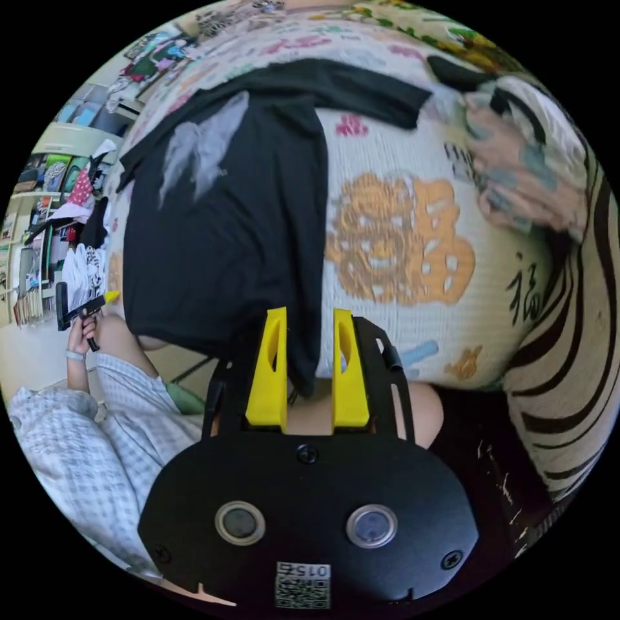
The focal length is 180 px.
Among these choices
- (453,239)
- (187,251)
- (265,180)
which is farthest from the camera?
(187,251)

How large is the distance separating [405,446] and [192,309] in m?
0.322

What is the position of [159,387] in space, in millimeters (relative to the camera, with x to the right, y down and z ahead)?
(-370, 181, 338)

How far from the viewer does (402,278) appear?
18.9 centimetres

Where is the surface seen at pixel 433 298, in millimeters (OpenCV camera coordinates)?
(147, -19, 184)

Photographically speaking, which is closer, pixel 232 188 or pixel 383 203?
pixel 383 203

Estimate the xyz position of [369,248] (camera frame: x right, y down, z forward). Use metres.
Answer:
(0.069, -0.075, 0.192)

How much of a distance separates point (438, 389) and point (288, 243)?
29.8 centimetres

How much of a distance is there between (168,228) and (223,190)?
0.144m

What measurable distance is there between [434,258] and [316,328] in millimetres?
167

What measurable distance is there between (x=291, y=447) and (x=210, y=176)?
354mm

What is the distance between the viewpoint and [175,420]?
10.81 inches

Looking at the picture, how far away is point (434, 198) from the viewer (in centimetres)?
16.2

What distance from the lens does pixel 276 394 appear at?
0.067 metres

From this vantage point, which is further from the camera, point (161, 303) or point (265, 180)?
point (161, 303)

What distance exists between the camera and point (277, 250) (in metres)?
0.217

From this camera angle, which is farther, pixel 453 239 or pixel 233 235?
pixel 233 235

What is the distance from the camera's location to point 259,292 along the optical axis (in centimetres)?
23.3

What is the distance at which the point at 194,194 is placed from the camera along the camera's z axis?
0.759 feet

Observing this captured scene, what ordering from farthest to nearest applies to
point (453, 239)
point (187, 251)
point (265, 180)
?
point (187, 251), point (265, 180), point (453, 239)

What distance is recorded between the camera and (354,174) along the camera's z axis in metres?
0.180

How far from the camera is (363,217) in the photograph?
0.614ft

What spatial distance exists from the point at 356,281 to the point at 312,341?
9.1cm
